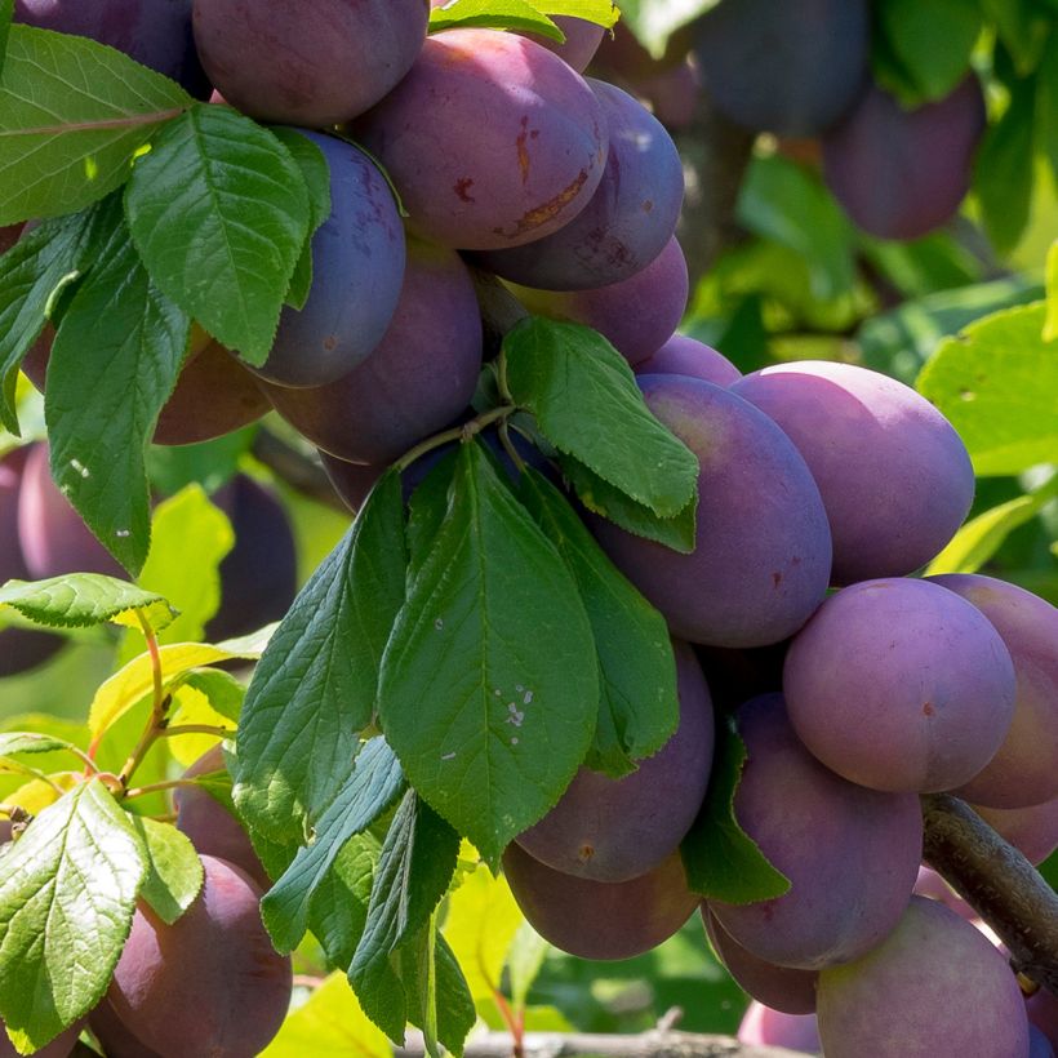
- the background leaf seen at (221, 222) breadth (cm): 3.0
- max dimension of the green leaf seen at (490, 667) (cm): 7.4
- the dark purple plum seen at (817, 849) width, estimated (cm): 4.2
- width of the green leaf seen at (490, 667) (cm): 3.7
